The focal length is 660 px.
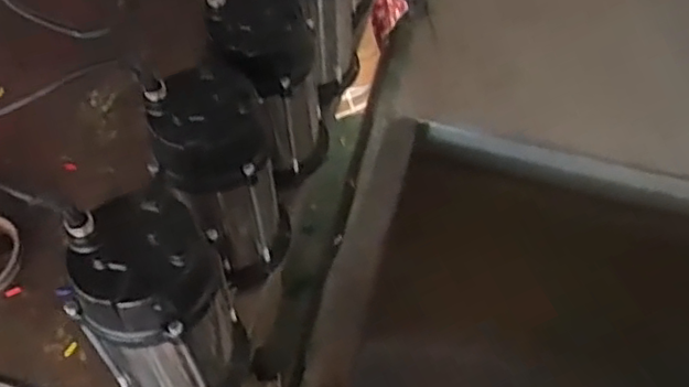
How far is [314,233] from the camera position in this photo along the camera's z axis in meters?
1.752

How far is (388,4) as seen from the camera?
6.525 ft

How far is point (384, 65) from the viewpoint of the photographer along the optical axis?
1941 millimetres

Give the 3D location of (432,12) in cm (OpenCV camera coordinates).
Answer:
(32.1, -65.9, 234.6)

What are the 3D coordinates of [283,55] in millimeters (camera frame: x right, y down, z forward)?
(-66, -152, 712)

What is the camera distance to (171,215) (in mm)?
578

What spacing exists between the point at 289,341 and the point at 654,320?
1002 mm

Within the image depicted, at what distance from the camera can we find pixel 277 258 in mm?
828

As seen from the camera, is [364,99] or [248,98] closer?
[248,98]

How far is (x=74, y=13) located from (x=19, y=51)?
5.20 inches

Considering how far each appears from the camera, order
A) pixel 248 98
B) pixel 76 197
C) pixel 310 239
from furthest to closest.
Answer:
1. pixel 310 239
2. pixel 76 197
3. pixel 248 98

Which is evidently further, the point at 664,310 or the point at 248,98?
the point at 664,310

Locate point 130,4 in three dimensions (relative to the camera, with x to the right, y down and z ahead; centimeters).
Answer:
(-37.2, -32.9, 112.8)

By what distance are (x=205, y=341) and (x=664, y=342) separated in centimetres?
71.5

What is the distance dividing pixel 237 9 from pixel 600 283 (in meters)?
0.685

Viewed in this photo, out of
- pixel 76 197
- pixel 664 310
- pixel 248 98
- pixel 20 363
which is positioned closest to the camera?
pixel 248 98

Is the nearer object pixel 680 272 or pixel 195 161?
pixel 195 161

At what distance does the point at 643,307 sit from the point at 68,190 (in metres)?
0.866

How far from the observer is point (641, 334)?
40.25 inches

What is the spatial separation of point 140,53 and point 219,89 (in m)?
0.469

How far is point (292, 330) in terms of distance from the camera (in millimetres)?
1778

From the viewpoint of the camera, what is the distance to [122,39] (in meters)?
1.072

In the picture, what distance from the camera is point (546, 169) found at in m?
0.961
